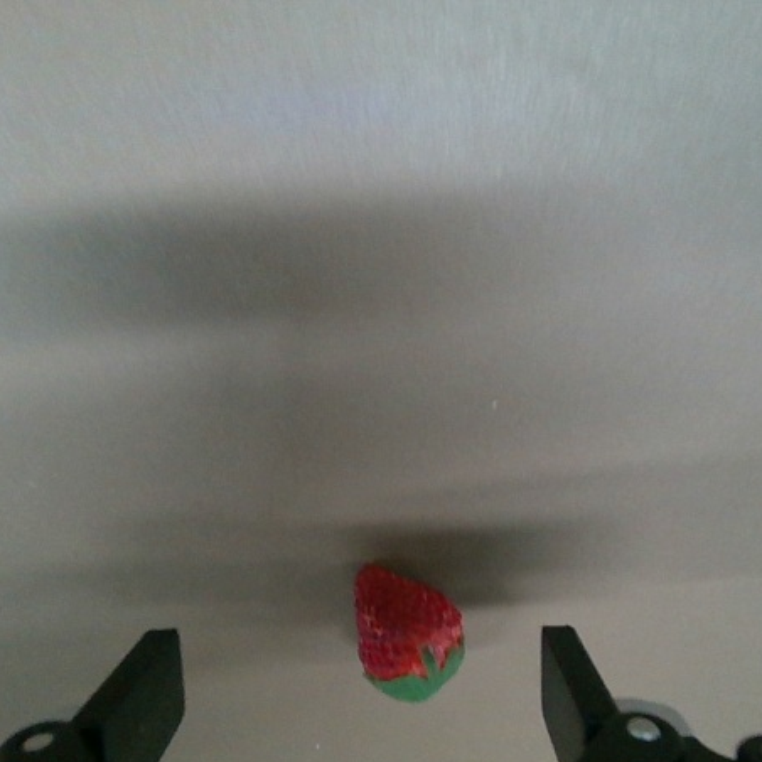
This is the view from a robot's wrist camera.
fingertip approach offset of the strawberry at [410, 631] = 0.9cm
the strawberry at [410, 631] lateral side relative to the gripper = Right
